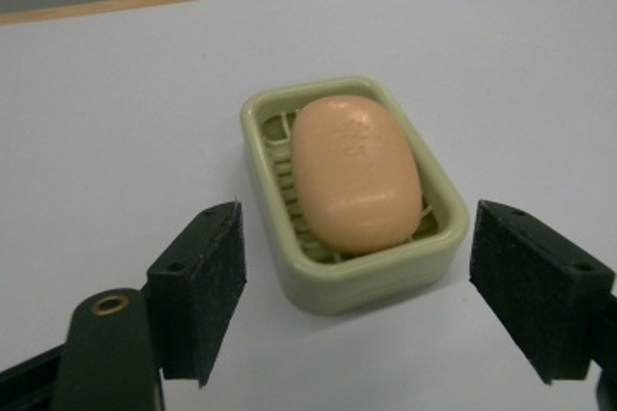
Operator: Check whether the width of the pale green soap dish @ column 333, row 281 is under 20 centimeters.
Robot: Yes
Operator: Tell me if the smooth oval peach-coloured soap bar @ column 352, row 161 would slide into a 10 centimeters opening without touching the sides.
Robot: Yes
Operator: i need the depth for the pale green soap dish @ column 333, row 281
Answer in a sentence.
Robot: The pale green soap dish @ column 333, row 281 appears at a camera distance of 14.5 centimeters.
